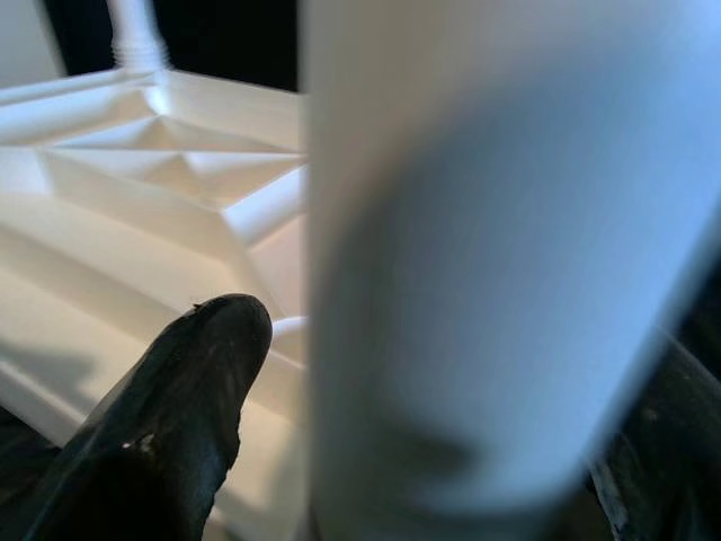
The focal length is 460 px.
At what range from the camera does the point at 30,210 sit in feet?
0.873

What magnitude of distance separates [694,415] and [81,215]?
0.296 m

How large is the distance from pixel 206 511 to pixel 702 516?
0.066 metres

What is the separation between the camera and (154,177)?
283 mm

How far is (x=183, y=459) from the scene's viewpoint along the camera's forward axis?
0.062 metres

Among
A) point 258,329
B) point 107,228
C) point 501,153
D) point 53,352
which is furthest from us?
point 107,228

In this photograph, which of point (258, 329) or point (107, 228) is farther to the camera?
point (107, 228)

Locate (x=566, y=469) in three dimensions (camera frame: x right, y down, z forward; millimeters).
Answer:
(27, 27, 60)

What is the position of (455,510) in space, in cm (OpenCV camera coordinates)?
(1.3, 3.3, 6.1)

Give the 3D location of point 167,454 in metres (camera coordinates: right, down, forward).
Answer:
(-0.025, 0.025, 0.059)

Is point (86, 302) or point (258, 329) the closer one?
point (258, 329)

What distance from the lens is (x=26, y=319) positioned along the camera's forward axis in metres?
0.192

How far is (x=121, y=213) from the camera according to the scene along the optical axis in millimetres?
265

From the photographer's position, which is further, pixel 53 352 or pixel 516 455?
pixel 53 352

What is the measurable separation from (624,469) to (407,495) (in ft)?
0.093

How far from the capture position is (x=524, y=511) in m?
0.061

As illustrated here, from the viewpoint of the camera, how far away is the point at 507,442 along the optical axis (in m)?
0.058

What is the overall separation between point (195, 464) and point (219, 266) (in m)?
0.167

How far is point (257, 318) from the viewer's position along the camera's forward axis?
9.3cm

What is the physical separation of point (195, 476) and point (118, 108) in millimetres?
456

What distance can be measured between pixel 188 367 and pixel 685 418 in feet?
0.217

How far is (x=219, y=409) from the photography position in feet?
0.232

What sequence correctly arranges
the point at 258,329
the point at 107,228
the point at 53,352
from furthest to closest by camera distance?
the point at 107,228, the point at 53,352, the point at 258,329
